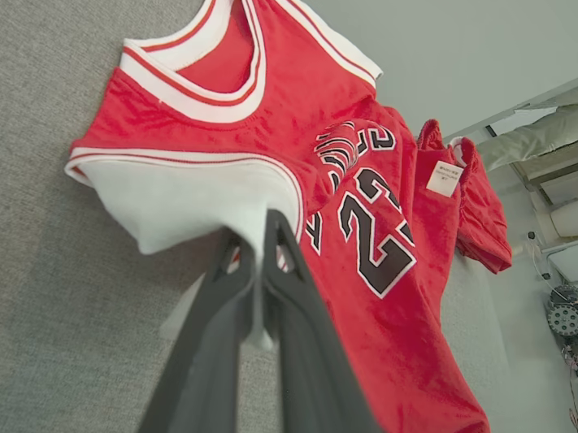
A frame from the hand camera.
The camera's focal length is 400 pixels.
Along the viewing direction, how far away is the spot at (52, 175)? ~153 millimeters
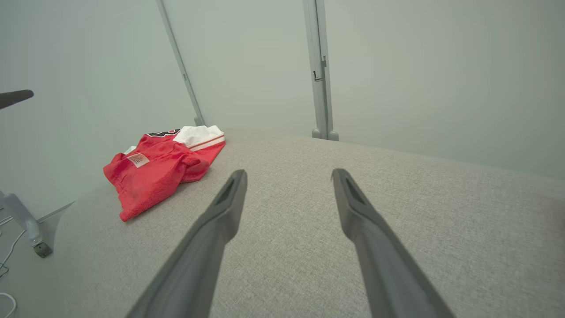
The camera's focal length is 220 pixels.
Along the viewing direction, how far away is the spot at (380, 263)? ~64 millimeters
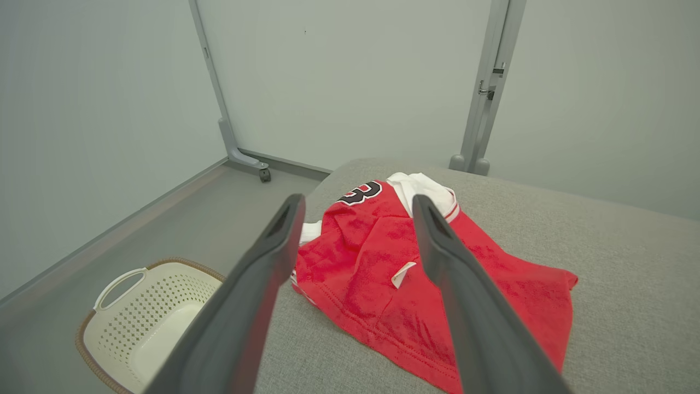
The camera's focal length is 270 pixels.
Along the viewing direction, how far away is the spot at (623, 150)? ~571 millimeters
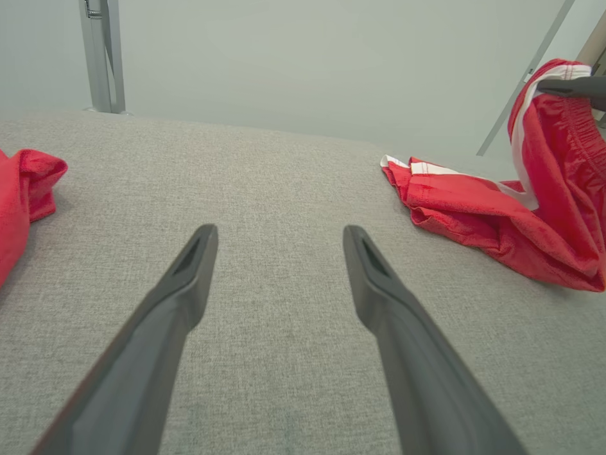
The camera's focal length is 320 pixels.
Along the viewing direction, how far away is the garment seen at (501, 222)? ~286 millimeters
